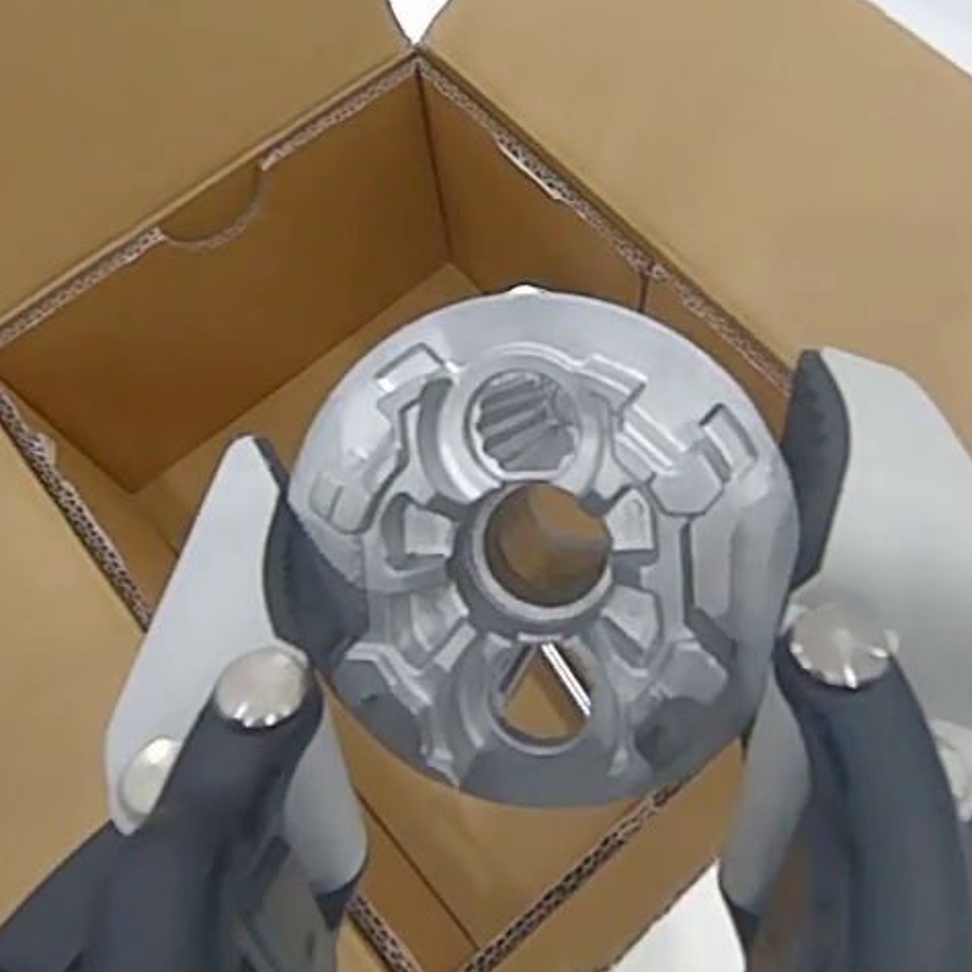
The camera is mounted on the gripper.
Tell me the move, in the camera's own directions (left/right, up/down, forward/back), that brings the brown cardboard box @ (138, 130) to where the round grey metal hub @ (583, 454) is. Right by 176 mm; down by 111 mm; back by 279 mm.
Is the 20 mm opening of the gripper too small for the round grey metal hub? Yep.
